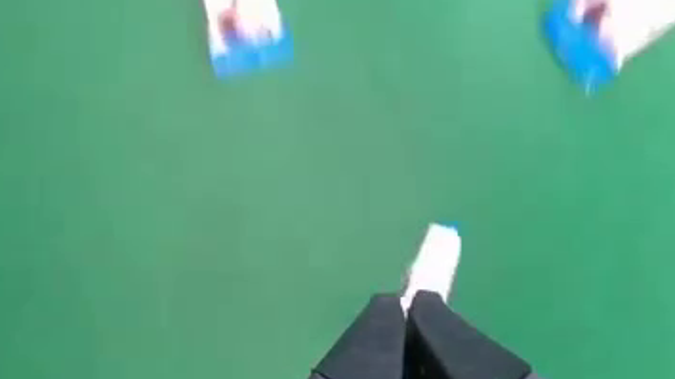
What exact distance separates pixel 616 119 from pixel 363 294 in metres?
0.117

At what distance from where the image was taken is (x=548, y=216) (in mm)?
229

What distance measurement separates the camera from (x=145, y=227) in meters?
0.247

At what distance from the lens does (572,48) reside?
0.785ft

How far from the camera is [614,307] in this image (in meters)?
0.221

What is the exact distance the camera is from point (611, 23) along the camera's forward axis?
0.235 meters

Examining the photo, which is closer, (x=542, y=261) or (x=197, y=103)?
(x=542, y=261)

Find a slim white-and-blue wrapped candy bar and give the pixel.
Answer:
(433, 263)

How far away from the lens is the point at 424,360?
0.084m

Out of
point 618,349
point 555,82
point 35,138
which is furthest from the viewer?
point 35,138

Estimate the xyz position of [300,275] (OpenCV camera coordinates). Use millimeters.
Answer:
(-14, 33, 236)

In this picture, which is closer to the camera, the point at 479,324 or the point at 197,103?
the point at 479,324

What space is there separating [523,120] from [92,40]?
0.592 feet

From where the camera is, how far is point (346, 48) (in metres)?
0.251

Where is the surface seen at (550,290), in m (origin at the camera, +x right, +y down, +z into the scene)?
(0.078, 0.037, 0.224)

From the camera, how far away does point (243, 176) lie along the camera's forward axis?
24.6cm

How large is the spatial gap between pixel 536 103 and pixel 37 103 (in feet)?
0.669
